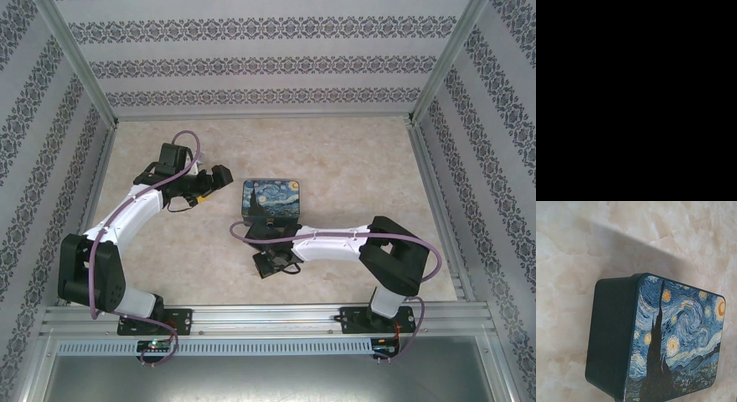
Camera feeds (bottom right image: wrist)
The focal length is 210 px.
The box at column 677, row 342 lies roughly 5.6 inches from the fingertips.
